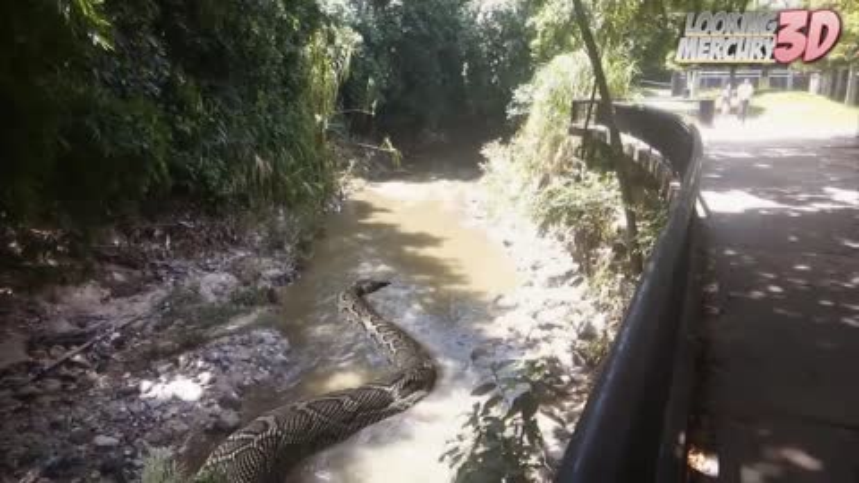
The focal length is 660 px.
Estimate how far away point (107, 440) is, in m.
5.64
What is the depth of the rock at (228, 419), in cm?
636.3
